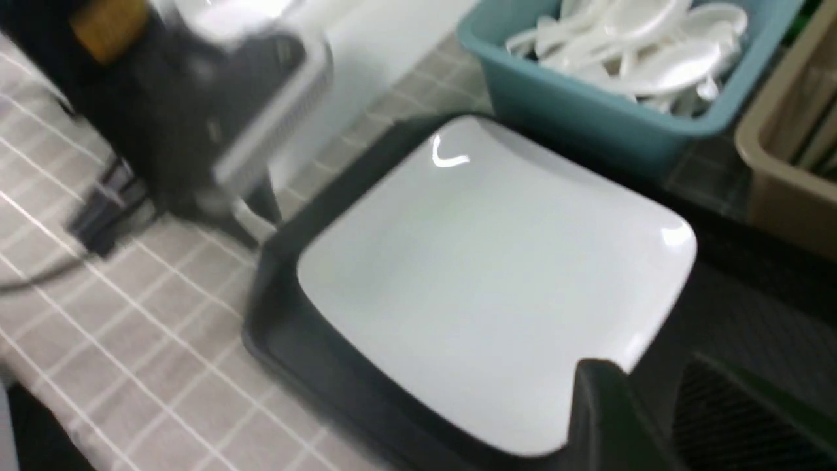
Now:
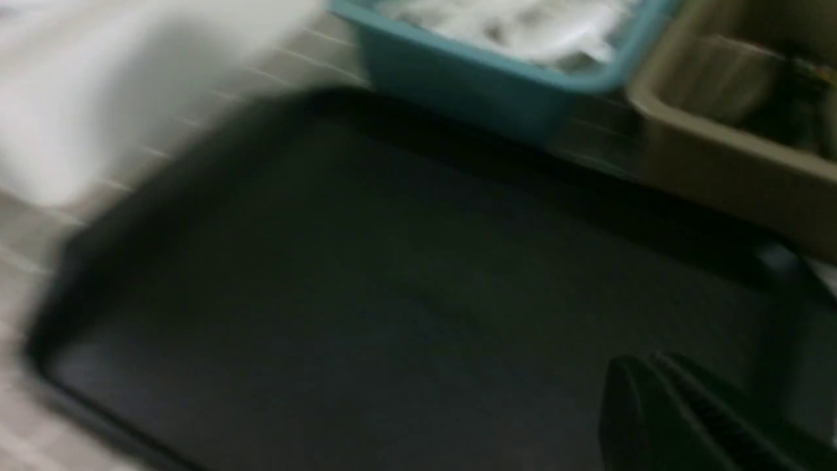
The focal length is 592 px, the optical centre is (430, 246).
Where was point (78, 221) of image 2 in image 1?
[267, 228]
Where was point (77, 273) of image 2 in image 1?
[272, 272]
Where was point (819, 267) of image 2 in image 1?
out of view
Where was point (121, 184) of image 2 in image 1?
[299, 200]
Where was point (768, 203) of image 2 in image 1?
out of view
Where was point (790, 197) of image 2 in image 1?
out of view
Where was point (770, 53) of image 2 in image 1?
out of view
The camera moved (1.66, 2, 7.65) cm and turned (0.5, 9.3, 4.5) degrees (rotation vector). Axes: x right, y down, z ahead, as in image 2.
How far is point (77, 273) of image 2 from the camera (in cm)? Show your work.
In image 1: (272, 272)
Lens distortion: small
Without the rotation = (272, 272) rotated by (-0.5, -9.3, -4.5) degrees = (166, 296)
Parallax in x = 166 - 77 = 89 px
Pixels from centre = 166 - 430 = -264 px
Depth = (focal length × move right - pixels from centre × move ahead) / parallax = (592 × 1.66 - (-264) × 7.65) / 89 = (982.72 - (-2019.6)) / 89 = 3002.32 / 89 = 33.7 cm
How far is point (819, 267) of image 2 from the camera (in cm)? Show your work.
In image 1: out of view, so can't triangulate
Estimated depth ≈ 38.8 cm
